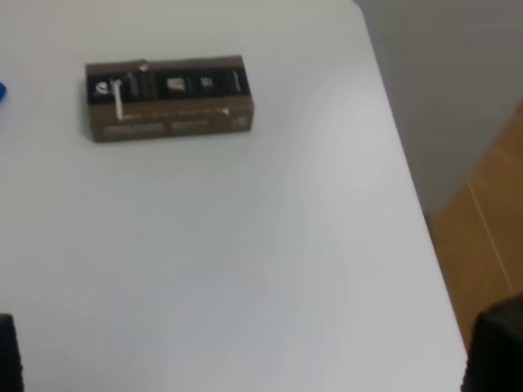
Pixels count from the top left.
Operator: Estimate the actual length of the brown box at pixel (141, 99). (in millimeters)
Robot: 142
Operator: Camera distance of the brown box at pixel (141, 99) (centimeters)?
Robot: 48.0
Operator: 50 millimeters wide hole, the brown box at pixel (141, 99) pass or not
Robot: no
